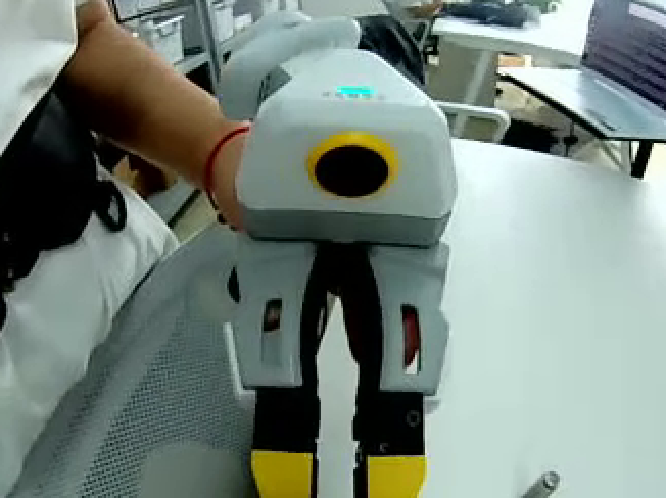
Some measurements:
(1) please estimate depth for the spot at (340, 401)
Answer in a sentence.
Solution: The picture puts the spot at (340, 401) at a depth of 36.4 centimeters.
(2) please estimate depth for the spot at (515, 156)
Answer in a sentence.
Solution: The picture puts the spot at (515, 156) at a depth of 71.8 centimeters.
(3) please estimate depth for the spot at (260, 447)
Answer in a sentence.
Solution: The picture puts the spot at (260, 447) at a depth of 12.9 centimeters.
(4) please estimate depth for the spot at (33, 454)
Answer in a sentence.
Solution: The picture puts the spot at (33, 454) at a depth of 19.5 centimeters.
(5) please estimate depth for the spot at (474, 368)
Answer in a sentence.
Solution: The picture puts the spot at (474, 368) at a depth of 38.3 centimeters.
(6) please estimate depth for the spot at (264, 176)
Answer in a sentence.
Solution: The picture puts the spot at (264, 176) at a depth of 14.2 centimeters.
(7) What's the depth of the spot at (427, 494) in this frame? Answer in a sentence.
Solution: Measured from the camera, the spot at (427, 494) is 29.1 centimeters away.
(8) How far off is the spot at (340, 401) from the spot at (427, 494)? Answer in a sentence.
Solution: Taking depth into account, the spot at (427, 494) and the spot at (340, 401) are 11.5 centimeters apart.
